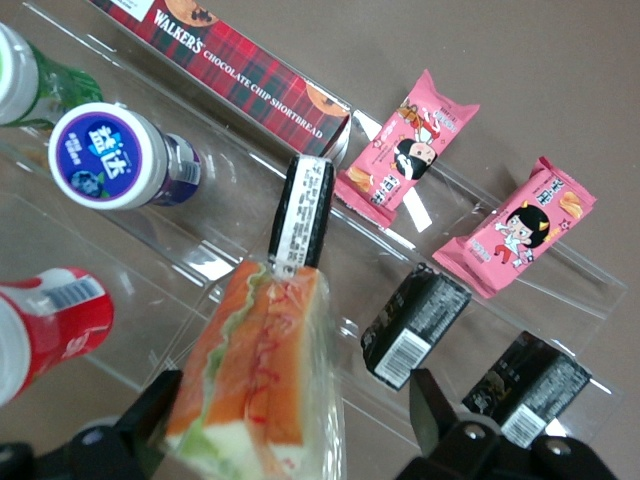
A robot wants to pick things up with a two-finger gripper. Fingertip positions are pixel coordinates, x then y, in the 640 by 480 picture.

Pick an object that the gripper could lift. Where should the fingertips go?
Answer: [[351, 356], [464, 282]]

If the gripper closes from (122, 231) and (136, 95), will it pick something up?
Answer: Yes

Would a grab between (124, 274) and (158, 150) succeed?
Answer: No

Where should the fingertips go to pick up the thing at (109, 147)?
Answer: [[115, 227], [145, 99]]

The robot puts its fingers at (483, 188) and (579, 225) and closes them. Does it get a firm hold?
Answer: Yes

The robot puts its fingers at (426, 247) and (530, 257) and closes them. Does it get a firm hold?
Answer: No

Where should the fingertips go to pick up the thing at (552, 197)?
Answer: [[479, 183], [548, 257]]

